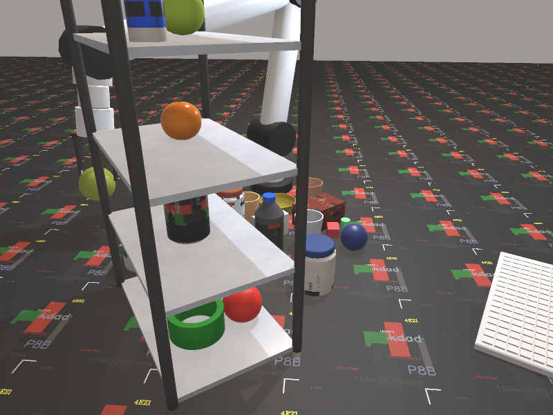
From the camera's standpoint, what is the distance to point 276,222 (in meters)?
0.926

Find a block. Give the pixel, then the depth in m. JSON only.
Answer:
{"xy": [332, 229], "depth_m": 1.038}

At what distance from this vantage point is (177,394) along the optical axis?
23.82 inches

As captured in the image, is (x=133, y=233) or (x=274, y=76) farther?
(x=274, y=76)

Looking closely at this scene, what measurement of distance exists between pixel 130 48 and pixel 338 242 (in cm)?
74.3

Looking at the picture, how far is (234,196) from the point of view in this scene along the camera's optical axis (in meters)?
0.939

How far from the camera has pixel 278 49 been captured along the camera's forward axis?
1.555 feet

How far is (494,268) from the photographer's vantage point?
0.925m

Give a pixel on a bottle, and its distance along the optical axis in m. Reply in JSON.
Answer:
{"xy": [270, 220], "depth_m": 0.918}

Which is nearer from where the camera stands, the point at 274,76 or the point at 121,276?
the point at 121,276

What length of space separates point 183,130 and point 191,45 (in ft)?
0.774

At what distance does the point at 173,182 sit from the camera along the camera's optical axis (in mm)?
506

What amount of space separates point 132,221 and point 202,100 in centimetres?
27.1

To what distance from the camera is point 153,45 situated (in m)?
0.408

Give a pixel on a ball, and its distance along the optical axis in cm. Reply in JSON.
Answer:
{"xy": [354, 236], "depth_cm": 95.3}

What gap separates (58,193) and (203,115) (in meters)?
0.749

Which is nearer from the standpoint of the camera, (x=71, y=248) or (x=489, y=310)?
(x=489, y=310)

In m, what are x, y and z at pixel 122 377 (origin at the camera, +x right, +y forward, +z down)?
(-0.244, 0.645, 0.269)

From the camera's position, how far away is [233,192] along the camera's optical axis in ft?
3.066

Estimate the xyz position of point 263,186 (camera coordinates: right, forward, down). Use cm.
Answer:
(-4.0, 127.8, -6.6)
